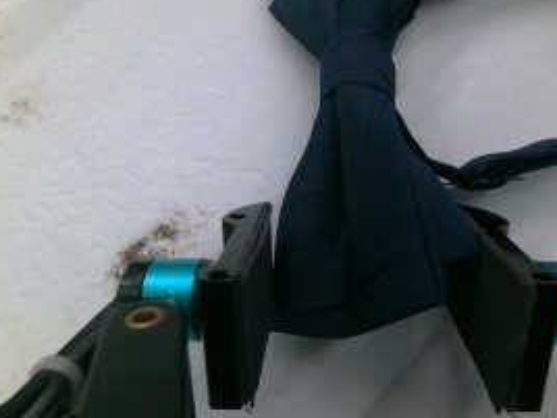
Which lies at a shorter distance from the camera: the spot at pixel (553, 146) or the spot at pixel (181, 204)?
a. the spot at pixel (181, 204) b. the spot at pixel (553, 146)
b
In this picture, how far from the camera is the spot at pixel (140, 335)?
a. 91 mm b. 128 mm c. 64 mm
c
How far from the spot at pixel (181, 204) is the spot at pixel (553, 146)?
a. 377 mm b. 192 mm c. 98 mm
c
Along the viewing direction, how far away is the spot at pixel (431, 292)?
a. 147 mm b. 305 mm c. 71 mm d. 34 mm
c
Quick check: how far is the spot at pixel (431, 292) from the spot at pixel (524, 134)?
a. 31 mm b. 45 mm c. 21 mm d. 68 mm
d
